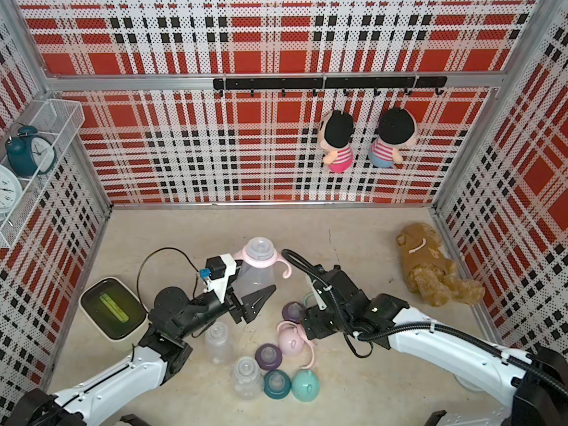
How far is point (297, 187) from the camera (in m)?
1.262
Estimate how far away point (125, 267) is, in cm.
107.7
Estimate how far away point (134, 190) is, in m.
1.242
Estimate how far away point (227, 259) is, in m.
0.628
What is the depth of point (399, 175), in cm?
120.4
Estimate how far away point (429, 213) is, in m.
1.220
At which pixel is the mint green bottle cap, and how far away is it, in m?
(306, 385), 0.807 m
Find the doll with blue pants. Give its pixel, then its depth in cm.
(397, 127), 93.7 cm
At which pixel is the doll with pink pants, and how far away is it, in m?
(335, 134), 0.965 m
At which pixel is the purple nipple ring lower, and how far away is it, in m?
(269, 356), 0.875 m
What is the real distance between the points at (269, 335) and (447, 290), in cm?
46.7
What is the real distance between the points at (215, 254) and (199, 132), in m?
0.569
